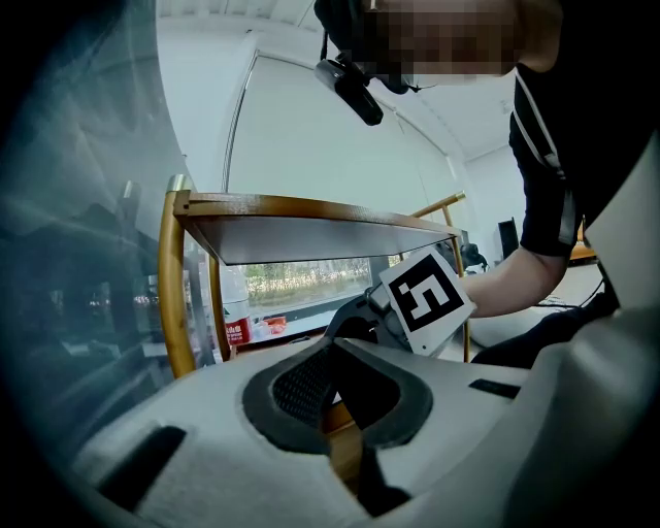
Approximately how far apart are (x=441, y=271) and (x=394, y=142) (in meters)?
1.865

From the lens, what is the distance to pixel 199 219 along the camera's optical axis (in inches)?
3.99

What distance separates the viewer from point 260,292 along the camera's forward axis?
76.1cm

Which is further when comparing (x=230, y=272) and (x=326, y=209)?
(x=230, y=272)

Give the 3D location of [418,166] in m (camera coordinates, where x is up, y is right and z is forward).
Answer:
(1.127, 1.028, 1.520)

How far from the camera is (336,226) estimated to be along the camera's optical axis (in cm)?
18.5

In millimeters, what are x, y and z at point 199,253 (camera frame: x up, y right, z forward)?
(18, -257, 254)

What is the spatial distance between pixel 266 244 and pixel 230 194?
0.404 ft

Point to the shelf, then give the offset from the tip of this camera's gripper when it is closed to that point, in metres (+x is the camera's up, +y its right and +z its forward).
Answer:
(310, 222), offset (0.095, -0.028, 0.047)

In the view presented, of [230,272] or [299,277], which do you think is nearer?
[230,272]

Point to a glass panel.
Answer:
(94,259)

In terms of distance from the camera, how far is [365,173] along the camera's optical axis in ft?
3.315

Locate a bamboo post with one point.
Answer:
(170, 279)

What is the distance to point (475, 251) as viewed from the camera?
168.8 cm

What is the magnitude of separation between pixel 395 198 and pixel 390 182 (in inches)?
5.97

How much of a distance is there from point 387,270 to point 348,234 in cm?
10.0

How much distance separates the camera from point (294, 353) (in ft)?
0.261

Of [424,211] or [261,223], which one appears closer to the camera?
[261,223]

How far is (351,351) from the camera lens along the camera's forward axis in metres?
0.084

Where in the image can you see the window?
[300,279]

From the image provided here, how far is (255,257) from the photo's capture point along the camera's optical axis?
308 millimetres
